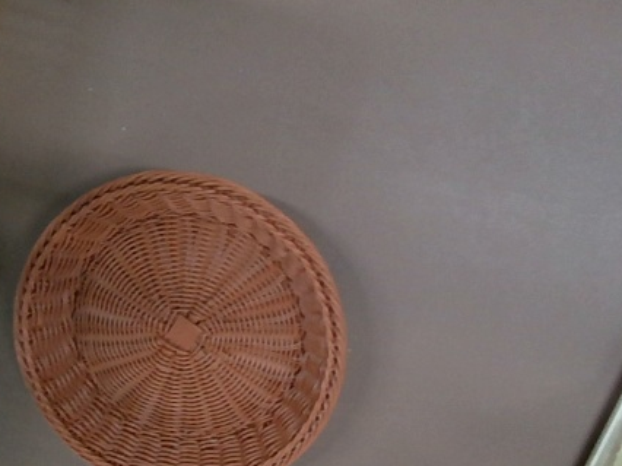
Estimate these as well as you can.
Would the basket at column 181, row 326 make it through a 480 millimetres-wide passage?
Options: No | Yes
Yes
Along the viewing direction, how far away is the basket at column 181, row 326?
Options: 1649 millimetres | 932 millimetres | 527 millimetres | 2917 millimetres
527 millimetres
